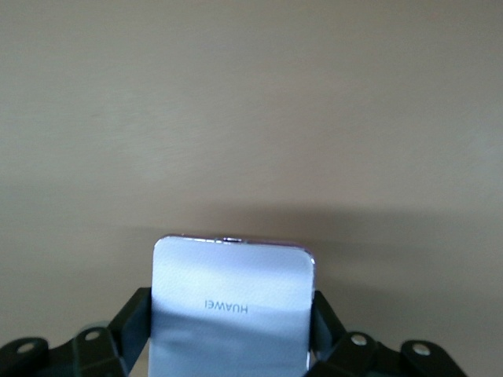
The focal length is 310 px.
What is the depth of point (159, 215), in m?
0.20
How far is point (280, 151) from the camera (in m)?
0.20
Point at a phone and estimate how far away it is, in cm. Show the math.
Position in the image: (233, 298)
Endpoints: (151, 305), (309, 311)
Span in pixels = sqrt((309 - 151)^2 + (311 - 305)^2) = 158 px
Actual span: about 7.1 cm
Distance from the camera = focal length * actual span / span in pixels = 310 * 7.1 / 158 = 13.9 cm
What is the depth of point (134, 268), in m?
0.20
